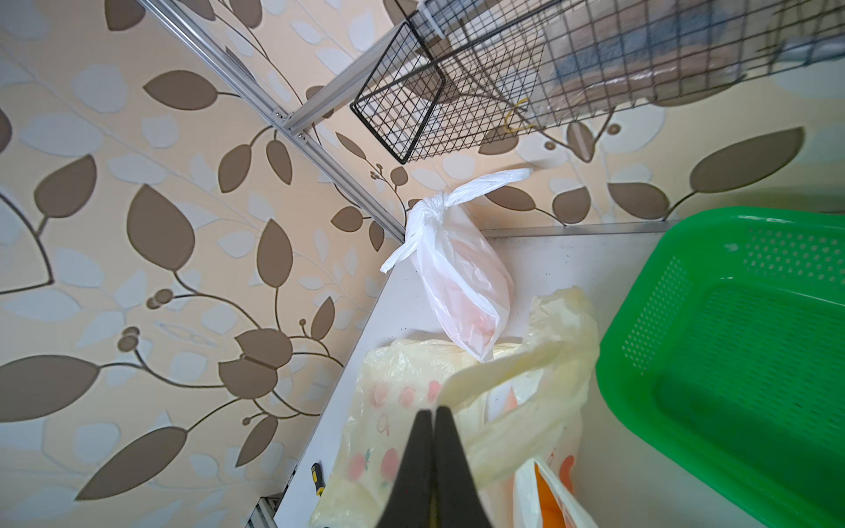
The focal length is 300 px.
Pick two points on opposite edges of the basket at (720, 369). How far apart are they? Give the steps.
True size ≈ 27.2 cm
Opposite edges: (720, 209), (720, 493)
Size in pixels = 493 - 209 = 284 px
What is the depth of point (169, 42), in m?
0.582
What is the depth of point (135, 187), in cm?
55.6
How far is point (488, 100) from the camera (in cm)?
44.8
